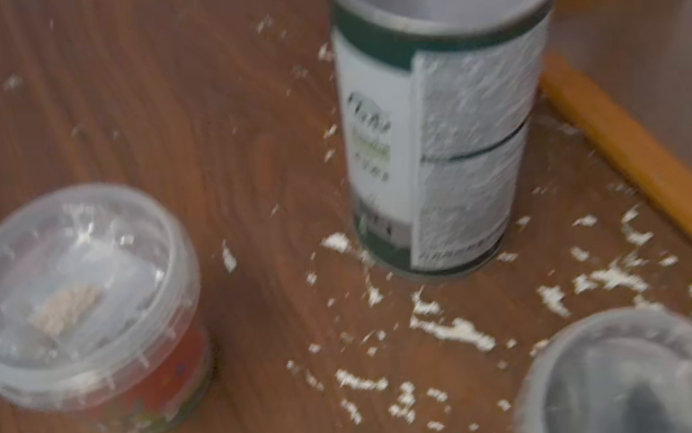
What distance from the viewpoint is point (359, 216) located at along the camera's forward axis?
0.805ft

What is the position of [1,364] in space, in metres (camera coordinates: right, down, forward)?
(-0.091, 0.037, 0.167)

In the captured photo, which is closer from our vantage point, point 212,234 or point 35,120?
point 212,234

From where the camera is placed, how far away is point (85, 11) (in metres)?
0.37

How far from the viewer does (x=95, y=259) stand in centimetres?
19.0

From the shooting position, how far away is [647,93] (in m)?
0.30

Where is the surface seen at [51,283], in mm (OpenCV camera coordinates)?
(-87, 19, 187)

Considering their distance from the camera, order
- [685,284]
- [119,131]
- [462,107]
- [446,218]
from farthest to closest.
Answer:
[119,131]
[685,284]
[446,218]
[462,107]

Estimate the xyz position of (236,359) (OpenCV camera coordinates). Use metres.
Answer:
(-0.041, 0.052, 0.236)

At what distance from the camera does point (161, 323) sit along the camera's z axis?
0.580 feet

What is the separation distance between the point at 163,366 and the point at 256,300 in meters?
0.06

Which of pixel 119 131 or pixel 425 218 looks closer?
pixel 425 218

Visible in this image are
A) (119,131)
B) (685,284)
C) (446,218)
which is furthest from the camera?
(119,131)

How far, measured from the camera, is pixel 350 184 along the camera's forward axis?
235mm

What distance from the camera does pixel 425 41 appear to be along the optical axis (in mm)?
162

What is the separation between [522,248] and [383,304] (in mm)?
65

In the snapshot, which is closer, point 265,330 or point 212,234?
point 265,330

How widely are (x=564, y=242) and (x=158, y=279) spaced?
16.7 centimetres

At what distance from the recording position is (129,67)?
338 millimetres

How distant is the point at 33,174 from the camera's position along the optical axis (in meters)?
0.30

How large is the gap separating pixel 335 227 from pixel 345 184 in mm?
23

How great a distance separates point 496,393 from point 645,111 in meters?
0.16

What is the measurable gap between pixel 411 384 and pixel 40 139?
0.21m
